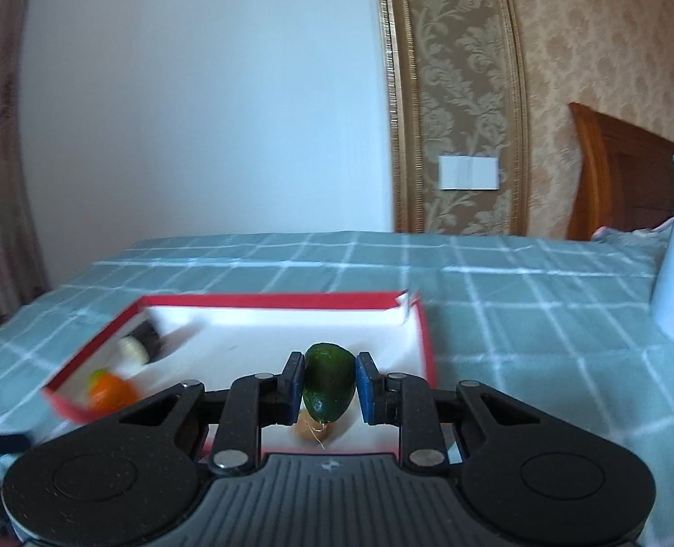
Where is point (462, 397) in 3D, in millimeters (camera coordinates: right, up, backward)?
(34, -33, -81)

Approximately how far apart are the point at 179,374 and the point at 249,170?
703 mm

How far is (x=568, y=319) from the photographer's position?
1.030 ft

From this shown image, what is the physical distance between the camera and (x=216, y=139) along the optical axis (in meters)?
0.819

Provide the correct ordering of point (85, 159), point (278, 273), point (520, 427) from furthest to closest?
point (85, 159), point (278, 273), point (520, 427)

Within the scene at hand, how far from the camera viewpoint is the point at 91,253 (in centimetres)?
89.9

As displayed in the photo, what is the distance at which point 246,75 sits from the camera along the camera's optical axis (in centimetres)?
75.8

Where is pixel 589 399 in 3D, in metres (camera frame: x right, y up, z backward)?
(0.210, -0.102, -0.203)

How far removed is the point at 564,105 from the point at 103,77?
1452 mm

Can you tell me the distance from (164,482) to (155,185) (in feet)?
3.259

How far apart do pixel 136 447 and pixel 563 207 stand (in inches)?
47.26

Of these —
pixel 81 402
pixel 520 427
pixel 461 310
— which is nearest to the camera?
pixel 520 427

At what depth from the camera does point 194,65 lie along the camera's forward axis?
732 mm

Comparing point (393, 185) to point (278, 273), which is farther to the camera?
point (393, 185)

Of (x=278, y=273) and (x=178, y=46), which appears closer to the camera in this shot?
(x=278, y=273)

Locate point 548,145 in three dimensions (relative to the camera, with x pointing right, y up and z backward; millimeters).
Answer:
(664, 403, -839)

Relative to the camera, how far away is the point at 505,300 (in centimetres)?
36.7

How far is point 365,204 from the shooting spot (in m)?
0.908

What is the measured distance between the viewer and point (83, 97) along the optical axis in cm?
71.6

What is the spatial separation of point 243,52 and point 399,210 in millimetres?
603

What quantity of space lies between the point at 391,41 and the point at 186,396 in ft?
2.811

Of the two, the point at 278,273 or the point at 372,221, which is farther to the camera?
the point at 372,221

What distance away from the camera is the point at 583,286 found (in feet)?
1.246
